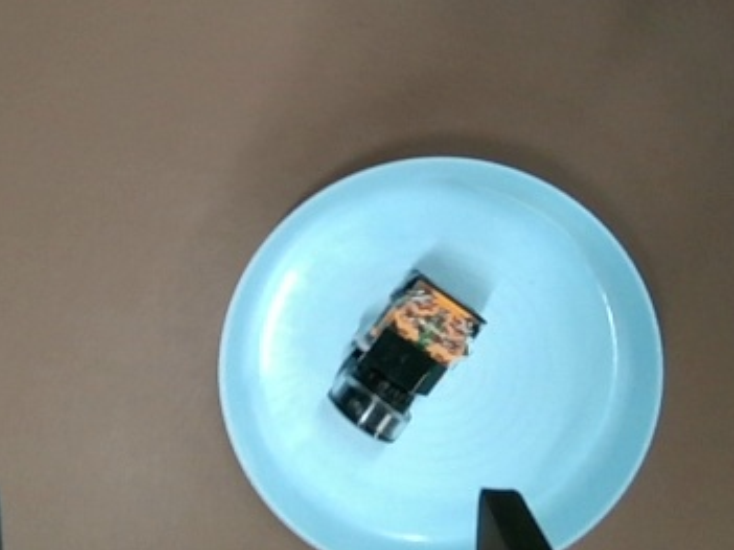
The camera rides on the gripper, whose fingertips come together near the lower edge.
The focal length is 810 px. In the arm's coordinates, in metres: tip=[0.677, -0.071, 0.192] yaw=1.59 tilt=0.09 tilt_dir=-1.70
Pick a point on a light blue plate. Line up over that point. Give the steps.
Light blue plate: pixel (546, 415)
Going straight down, the gripper lands at: (306, 335)
Offset right in the picture ~ 0.104 m
Offset up in the picture ~ -0.036 m
Picture right, in the arm's axes = (cos(yaw), sin(yaw)) = (cos(1.59), sin(1.59)) = (-0.019, 1.000)
Picture up, in the arm's axes = (-sin(yaw), cos(yaw)) = (-1.000, -0.019)
Move = offset right * picture right + offset up * picture up = 0.104 * (-0.019, 1.000) + (-0.036) * (-1.000, -0.019) = (0.034, 0.105) m
New position = tip + move = (0.677, -0.071) + (0.034, 0.105) = (0.711, 0.034) m
Length of the move = sqrt(0.034**2 + 0.105**2) = 0.110 m
Lined up to begin with (within 0.02 m)? 0.110 >= 0.02, so no
